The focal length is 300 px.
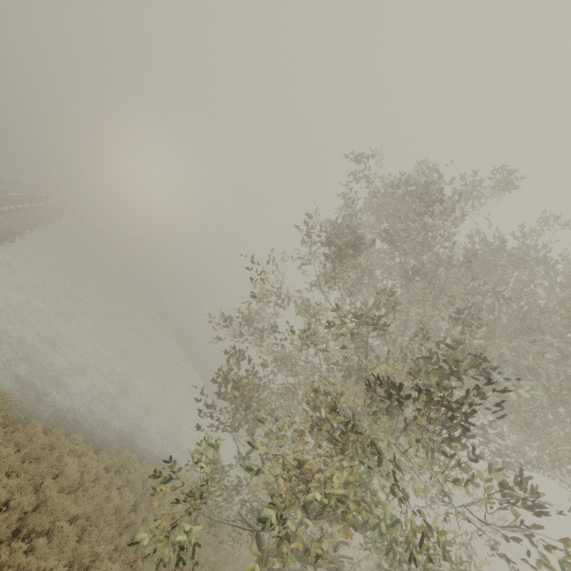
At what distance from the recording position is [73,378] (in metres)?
16.3

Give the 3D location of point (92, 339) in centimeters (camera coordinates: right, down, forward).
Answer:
(-1493, 424, 2346)

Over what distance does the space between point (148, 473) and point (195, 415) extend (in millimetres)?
15694

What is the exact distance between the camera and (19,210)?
103ft

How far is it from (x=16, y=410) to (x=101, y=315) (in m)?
21.5

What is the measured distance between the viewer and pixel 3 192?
31148mm

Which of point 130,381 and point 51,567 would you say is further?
point 130,381

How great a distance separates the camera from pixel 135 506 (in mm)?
11870

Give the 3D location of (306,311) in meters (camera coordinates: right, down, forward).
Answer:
(0.63, 0.79, 8.91)

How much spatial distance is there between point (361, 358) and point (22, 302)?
2167cm

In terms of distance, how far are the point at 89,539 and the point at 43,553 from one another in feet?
6.47

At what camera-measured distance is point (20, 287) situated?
2075 centimetres

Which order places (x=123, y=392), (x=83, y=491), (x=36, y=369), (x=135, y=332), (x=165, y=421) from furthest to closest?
(x=135, y=332) > (x=165, y=421) > (x=123, y=392) > (x=36, y=369) > (x=83, y=491)

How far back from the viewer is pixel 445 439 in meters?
4.66

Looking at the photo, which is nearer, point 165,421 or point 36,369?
point 36,369

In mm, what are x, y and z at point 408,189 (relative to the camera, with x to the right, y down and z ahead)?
(3391, -2631, 8183)

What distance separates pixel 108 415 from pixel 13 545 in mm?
9195

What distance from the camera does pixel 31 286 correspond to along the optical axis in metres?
22.5

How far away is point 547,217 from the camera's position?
28.0 ft

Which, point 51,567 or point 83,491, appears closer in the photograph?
point 51,567

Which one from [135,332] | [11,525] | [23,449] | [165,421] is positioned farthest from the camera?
[135,332]

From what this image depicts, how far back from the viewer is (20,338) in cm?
1535
